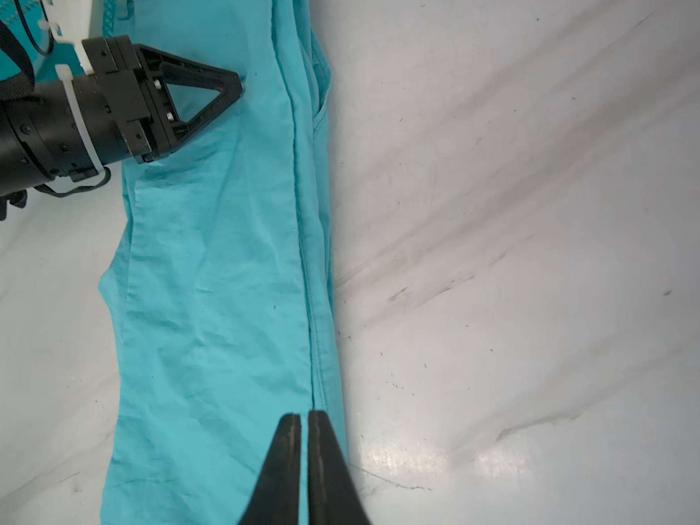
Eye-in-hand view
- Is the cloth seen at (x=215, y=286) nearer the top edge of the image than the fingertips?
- yes
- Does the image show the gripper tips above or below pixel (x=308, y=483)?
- above
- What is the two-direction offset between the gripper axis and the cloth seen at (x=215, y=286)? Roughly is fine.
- 82 mm to the left, 52 mm down
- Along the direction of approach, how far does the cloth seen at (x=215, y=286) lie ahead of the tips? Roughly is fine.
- 164 mm
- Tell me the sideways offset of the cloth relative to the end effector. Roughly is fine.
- 82 mm to the left
